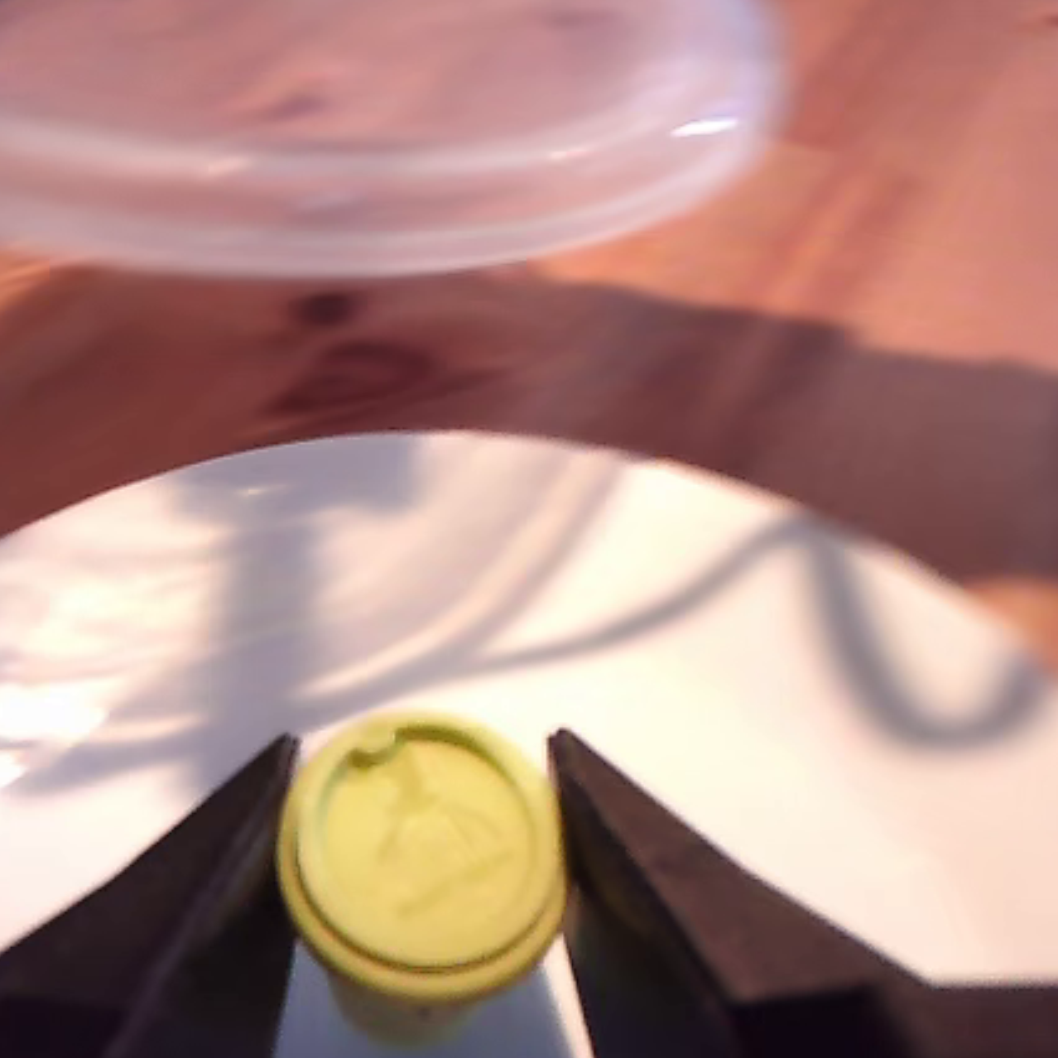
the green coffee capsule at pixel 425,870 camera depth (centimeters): 10.8
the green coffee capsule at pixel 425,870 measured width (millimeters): 28
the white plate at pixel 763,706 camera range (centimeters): 17.0
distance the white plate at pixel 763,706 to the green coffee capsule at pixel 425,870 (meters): 0.081
